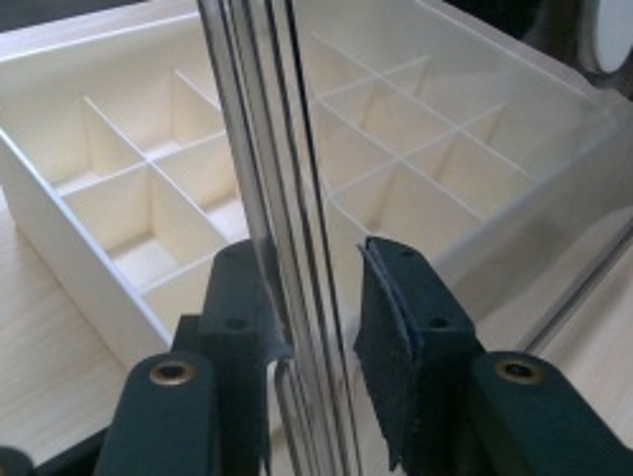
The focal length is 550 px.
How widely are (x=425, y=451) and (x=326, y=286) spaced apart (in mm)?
29

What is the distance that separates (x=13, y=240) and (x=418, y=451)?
0.820ft

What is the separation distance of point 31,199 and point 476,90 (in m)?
0.175

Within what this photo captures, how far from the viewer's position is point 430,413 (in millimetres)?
80

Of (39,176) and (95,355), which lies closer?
(39,176)

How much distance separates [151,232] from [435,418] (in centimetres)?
23.0

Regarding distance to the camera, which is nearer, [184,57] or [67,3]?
[184,57]

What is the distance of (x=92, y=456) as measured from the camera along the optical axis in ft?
0.214

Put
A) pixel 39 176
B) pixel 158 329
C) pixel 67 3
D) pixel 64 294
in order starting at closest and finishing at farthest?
pixel 158 329, pixel 39 176, pixel 64 294, pixel 67 3

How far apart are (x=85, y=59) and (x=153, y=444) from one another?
262 millimetres

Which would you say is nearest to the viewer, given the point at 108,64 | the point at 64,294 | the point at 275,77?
the point at 275,77

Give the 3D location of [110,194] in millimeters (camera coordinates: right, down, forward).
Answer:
(-96, -20, 248)

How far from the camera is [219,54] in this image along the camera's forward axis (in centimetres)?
7.2

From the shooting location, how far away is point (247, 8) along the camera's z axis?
7.0cm

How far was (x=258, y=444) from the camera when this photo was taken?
79 millimetres

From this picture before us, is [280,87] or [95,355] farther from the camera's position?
[95,355]

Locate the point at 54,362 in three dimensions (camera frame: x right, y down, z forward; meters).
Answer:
(-0.114, 0.054, 0.228)

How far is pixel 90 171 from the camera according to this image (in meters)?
0.304

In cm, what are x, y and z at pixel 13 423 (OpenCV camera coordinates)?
(-12.1, 7.4, 20.7)

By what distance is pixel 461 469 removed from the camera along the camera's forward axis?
0.078 meters

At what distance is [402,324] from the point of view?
0.273ft

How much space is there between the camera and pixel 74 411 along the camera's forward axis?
21.6 centimetres

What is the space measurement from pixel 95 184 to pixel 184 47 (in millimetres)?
117
